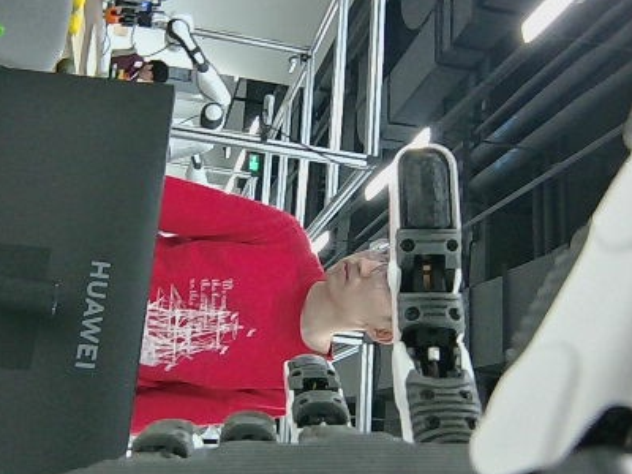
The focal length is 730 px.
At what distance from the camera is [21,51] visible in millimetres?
1835

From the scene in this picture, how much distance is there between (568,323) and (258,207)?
135.8cm

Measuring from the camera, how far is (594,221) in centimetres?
12.0

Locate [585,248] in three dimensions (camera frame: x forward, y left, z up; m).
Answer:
(0.117, -0.042, -0.002)

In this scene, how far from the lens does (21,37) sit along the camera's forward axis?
6.066ft

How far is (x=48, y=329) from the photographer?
2.274 ft

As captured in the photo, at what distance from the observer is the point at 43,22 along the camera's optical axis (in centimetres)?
188.1

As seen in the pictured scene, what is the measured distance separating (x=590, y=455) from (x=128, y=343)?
650 millimetres

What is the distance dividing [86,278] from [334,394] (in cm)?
52.2

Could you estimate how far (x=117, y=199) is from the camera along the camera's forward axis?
0.75m

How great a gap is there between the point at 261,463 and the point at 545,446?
0.09 meters

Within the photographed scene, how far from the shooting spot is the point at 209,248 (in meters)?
1.41

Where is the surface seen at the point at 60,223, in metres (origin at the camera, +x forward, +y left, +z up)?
(0.731, 0.259, 0.014)

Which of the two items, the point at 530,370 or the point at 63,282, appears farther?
the point at 63,282

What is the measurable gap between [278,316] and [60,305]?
73.8 centimetres

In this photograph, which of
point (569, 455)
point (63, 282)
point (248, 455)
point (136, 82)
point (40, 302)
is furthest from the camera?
point (136, 82)

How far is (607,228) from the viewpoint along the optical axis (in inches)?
4.52

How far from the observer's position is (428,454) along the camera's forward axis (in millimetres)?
192

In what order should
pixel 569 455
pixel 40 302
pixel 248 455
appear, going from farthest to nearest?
pixel 40 302 > pixel 248 455 > pixel 569 455

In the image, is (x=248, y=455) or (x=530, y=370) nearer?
(x=530, y=370)

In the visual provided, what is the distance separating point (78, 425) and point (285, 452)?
545 mm

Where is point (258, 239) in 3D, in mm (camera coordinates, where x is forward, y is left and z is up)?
(1438, 114, -5)
